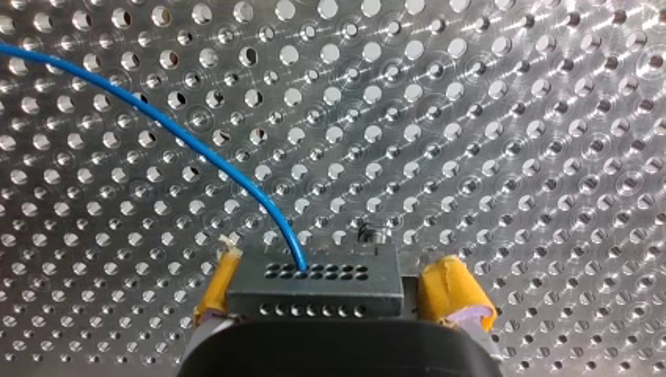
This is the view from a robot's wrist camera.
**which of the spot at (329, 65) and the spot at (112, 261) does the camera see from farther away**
spot at (112, 261)

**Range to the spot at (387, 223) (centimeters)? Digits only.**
26.1

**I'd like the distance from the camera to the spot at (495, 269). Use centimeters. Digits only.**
26.7

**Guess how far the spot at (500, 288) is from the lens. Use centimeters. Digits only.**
27.2

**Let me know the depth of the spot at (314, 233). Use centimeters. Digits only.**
26.8

